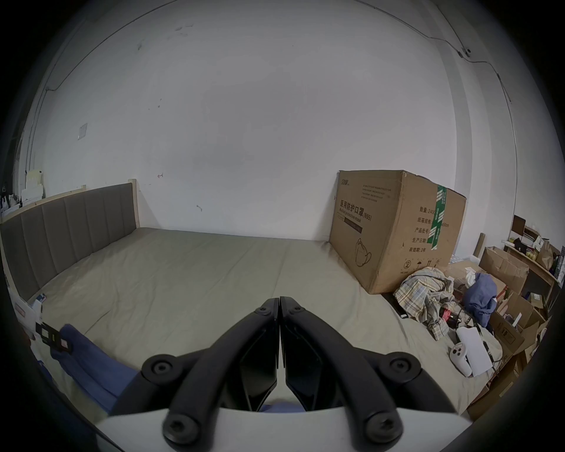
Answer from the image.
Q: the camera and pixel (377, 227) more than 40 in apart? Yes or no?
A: No
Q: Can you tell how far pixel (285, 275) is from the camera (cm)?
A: 69.3 cm
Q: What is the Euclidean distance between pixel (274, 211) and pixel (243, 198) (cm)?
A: 22.4 cm
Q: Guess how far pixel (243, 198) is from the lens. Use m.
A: 1.060 m
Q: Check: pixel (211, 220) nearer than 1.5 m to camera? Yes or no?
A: Yes
